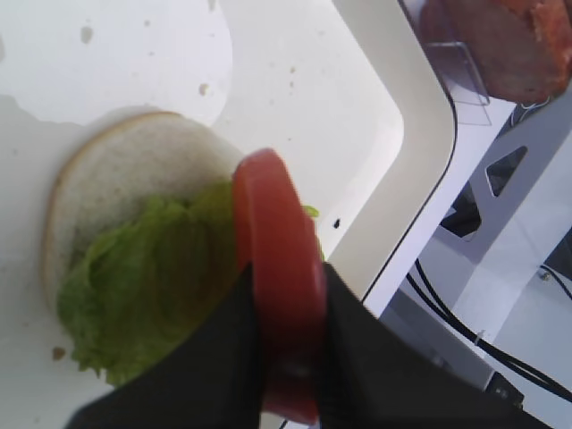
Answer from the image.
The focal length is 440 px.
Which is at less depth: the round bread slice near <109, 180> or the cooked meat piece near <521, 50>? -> Of the round bread slice near <109, 180> and the cooked meat piece near <521, 50>, the shallower in depth is the round bread slice.
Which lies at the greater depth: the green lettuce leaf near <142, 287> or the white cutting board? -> Between the green lettuce leaf near <142, 287> and the white cutting board, the greater distance from the camera belongs to the white cutting board.
